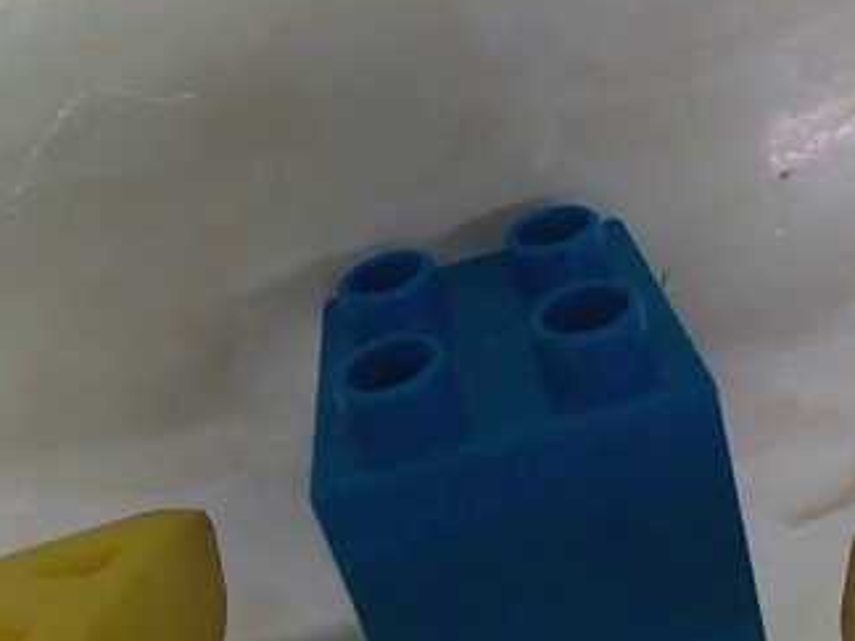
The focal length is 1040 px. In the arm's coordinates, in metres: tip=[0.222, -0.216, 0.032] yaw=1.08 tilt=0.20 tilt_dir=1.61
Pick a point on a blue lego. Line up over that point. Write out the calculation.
Blue lego: pixel (539, 513)
Spot straight below the gripper: (535, 569)
Gap right in the picture ≈ -0.002 m
Gap up in the picture ≈ 0.015 m
Picture right, in the arm's axes = (cos(yaw), sin(yaw)) = (cos(1.08), sin(1.08)) = (0.471, 0.882)
Picture up, in the arm's axes = (-sin(yaw), cos(yaw)) = (-0.882, 0.471)
Move = gap right × picture right + gap up × picture up = -0.002 × (0.471, 0.882) + 0.015 × (-0.882, 0.471) = (-0.014, 0.005) m
Goal = tip + move = (0.222, -0.216) + (-0.014, 0.005) = (0.208, -0.211) m
Length of the move = √((-0.014)² + 0.005²) = 0.015 m
Lined up before the move (within 0.02 m)? 0.015 < 0.02, so yes
